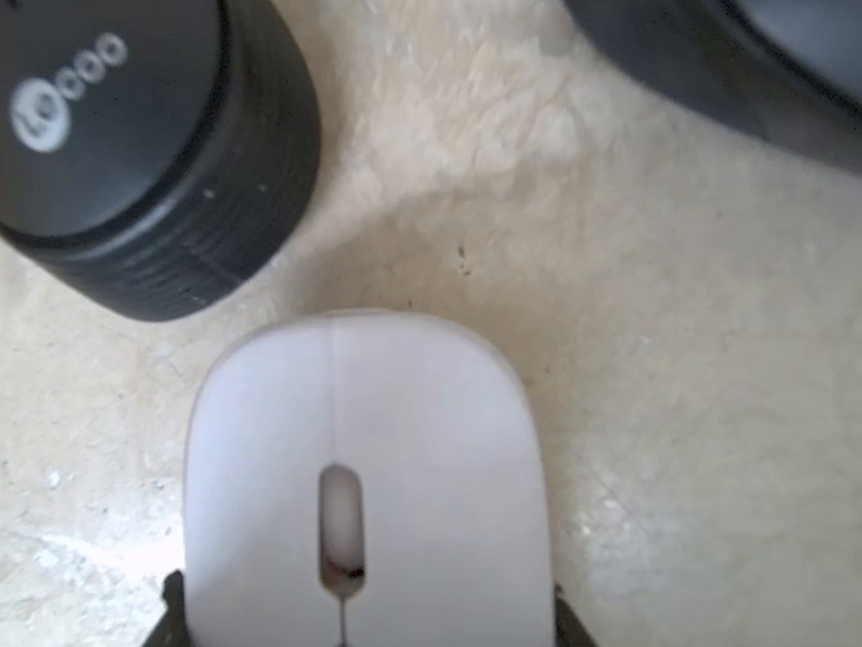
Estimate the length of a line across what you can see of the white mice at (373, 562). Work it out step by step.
Real size ~ 5.0 cm
Edges: (186, 562), (550, 562)
Size in pixels = 550 - 186 = 364 px
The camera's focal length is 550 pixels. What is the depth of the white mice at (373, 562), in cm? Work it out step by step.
Depth = focal length * real size / size in pixels = 550 * 5.0 / 364 = 7.6 cm
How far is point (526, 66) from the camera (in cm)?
9.7
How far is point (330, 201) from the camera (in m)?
0.105
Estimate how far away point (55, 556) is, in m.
0.124
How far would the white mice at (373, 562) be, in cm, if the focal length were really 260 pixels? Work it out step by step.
Depth = focal length * real size / size in pixels = 260 * 5.0 / 364 = 3.6 cm
